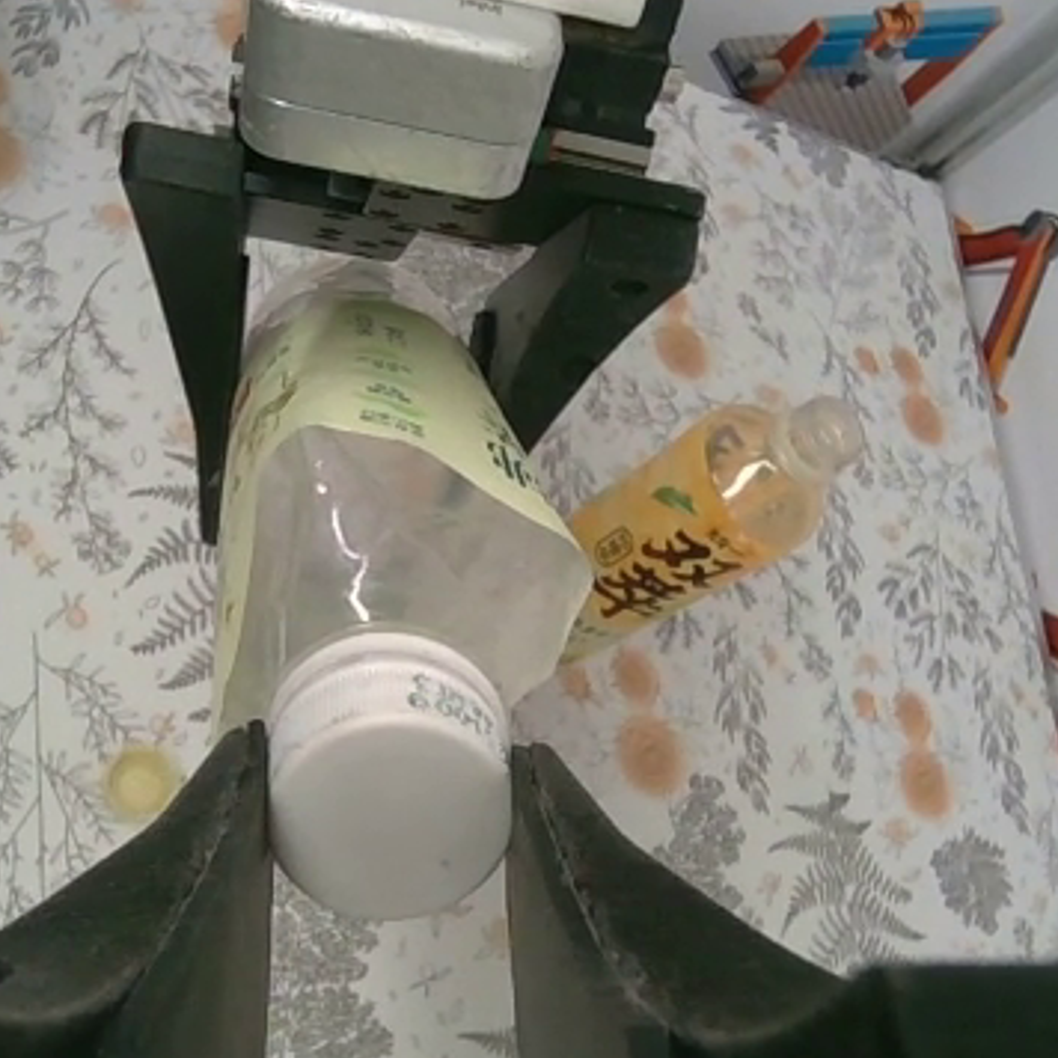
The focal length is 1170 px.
The span of the white cap at (390, 792) from edge to edge is 3 cm.
Seen from the camera, of the white cap at (390, 792) and the pale yellowish bottle at (741, 485) the further one is the pale yellowish bottle.
